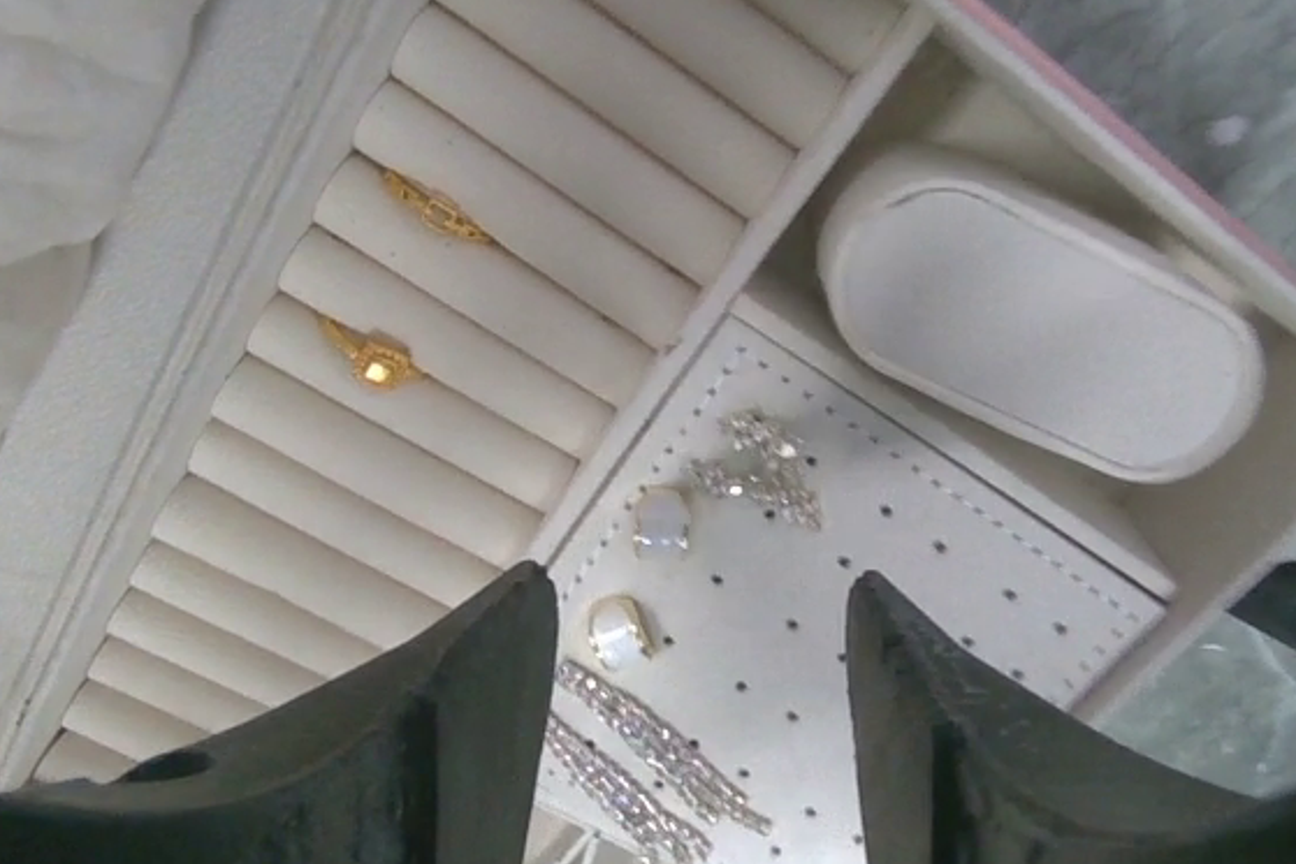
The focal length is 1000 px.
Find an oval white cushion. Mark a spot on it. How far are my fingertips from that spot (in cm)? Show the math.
Where the fingertips would meet: at (700, 582), depth ≈ 14.9 cm
Oval white cushion: at (1007, 306), depth ≈ 15.1 cm
Ahead = object depth − fingertip depth = 15.1 − 14.9 = 0.2 cm
Right of the fingertips ≈ 4.6 cm
Down from the fingertips ≈ -4.1 cm
Straight-line distance = √(ahead² + right² + down²) = √(0.2² + 4.6² + (-4.1)²) = 6.2 cm
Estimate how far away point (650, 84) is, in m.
0.15
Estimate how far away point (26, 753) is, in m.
0.20
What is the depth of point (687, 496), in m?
0.18
